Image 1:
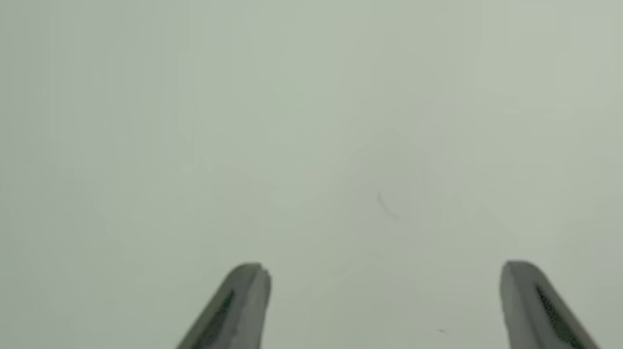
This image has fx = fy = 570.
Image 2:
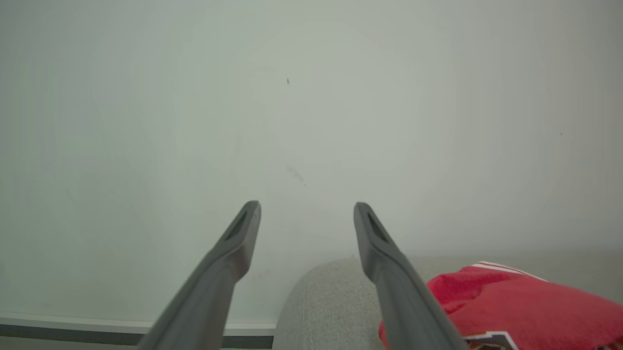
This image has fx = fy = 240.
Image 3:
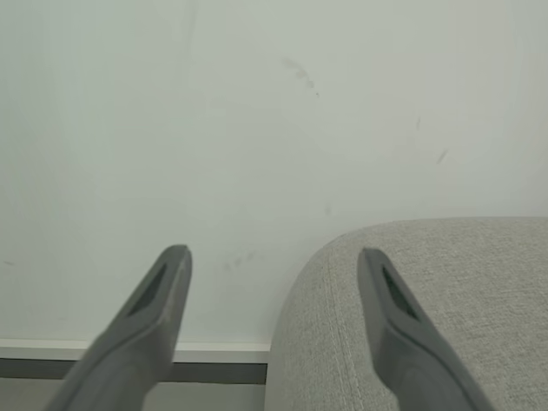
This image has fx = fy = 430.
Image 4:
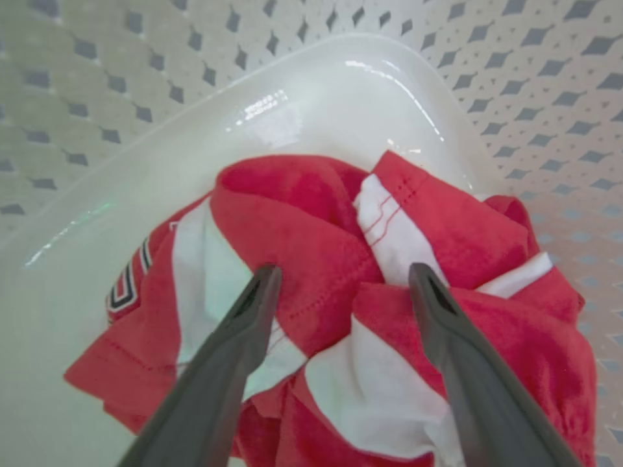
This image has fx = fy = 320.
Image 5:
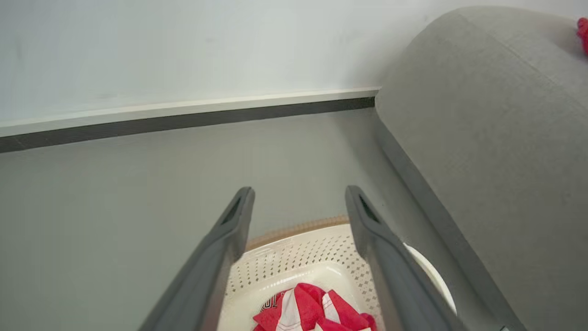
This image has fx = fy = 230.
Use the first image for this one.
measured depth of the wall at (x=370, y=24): 58 cm
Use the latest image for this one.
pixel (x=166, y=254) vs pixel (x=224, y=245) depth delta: 30 cm
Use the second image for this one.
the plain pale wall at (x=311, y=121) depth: 42 cm
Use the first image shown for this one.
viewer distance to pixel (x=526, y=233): 64 cm
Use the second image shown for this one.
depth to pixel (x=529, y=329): 13 cm
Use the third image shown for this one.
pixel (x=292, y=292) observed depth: 34 cm
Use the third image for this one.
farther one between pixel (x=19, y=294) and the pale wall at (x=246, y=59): pixel (x=19, y=294)
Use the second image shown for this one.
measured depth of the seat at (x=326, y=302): 28 cm
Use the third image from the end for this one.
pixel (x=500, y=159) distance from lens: 46 cm
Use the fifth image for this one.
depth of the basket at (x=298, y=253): 34 cm
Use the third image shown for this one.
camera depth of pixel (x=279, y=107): 44 cm
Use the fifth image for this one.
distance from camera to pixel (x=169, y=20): 35 cm
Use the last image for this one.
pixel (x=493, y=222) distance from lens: 32 cm
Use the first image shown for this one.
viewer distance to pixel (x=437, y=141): 61 cm
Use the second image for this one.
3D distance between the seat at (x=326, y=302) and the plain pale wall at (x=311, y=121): 29 cm
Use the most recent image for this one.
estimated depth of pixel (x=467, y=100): 33 cm
